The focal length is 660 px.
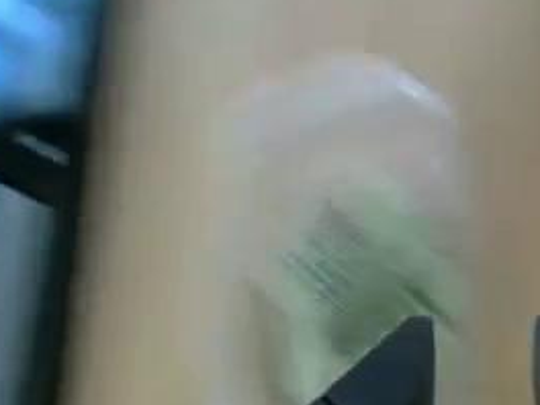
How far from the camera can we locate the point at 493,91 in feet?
0.915

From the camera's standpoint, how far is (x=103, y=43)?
0.408 meters

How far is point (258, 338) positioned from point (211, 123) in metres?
0.121

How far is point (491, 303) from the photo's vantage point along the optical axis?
244 mm

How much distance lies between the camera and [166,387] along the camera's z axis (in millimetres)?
307

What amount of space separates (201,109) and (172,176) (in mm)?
39

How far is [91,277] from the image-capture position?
35.5 centimetres

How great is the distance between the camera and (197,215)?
1.105 ft

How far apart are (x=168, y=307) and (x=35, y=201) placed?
111 mm

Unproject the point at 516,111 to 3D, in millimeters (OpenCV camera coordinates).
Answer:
(105, -39, 270)

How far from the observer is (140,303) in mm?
333

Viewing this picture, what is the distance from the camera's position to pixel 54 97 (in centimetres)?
37.6

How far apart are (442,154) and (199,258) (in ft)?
0.411

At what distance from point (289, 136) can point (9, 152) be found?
164 millimetres

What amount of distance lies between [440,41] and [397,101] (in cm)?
3.5

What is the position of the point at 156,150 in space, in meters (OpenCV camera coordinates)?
(-0.057, -0.027, 0.368)

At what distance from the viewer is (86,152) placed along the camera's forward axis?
1.257ft

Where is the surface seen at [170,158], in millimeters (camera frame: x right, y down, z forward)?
(-49, -22, 360)
